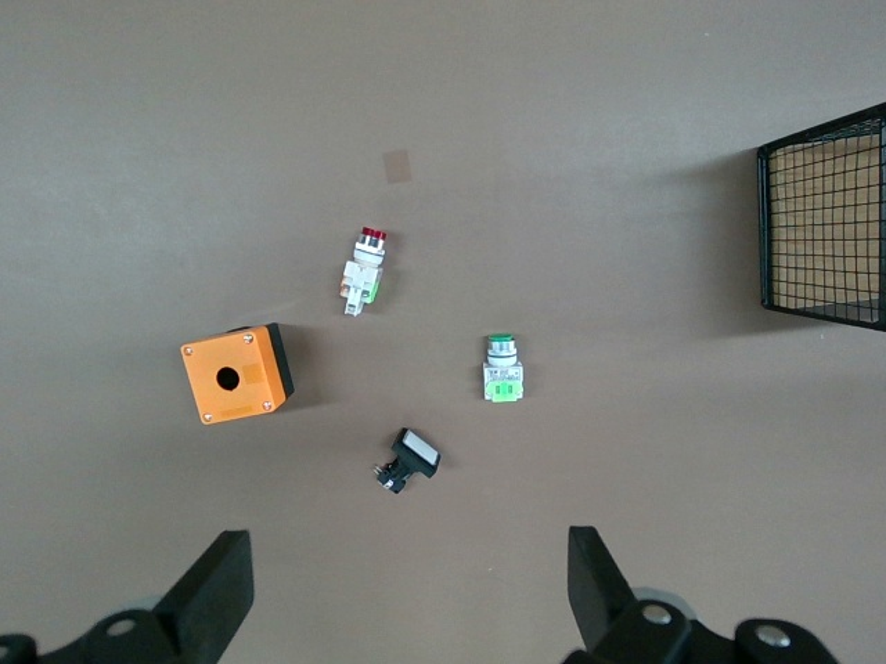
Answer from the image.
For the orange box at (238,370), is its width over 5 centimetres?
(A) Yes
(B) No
(A)
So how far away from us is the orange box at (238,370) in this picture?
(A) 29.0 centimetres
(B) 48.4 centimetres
(B)
